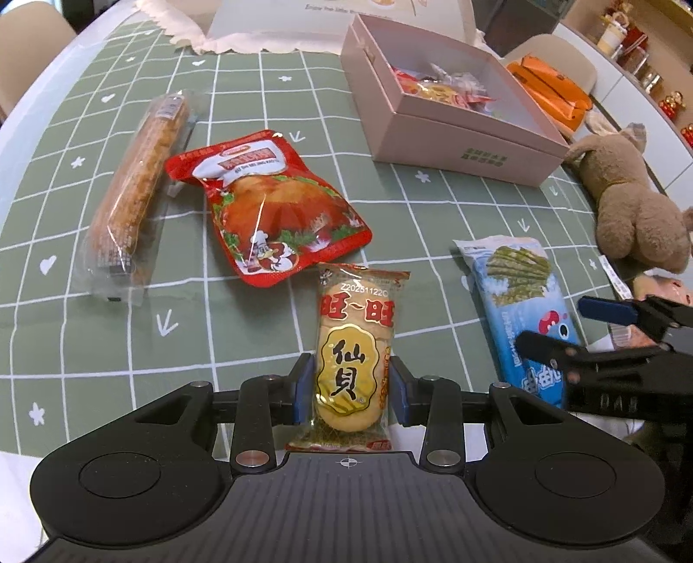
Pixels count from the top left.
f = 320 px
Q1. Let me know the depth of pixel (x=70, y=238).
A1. about 16cm

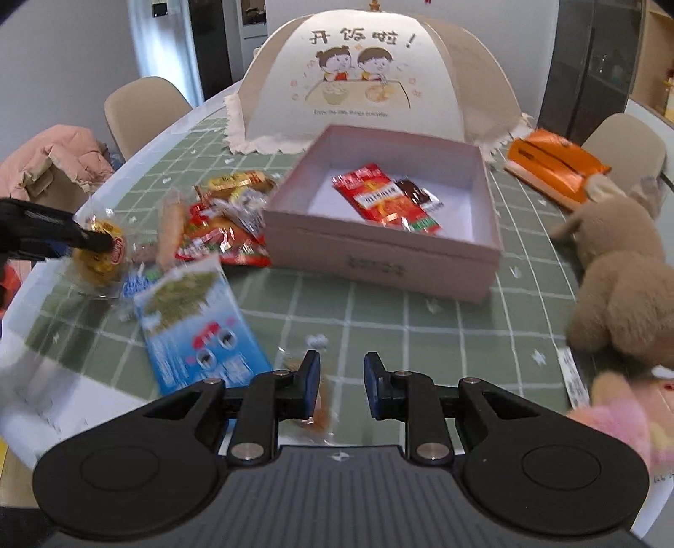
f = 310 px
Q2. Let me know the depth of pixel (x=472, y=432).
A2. about 7cm

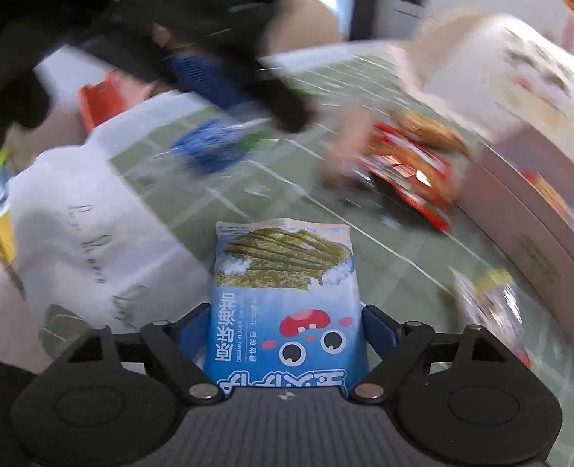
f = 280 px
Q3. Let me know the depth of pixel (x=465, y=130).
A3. about 34cm

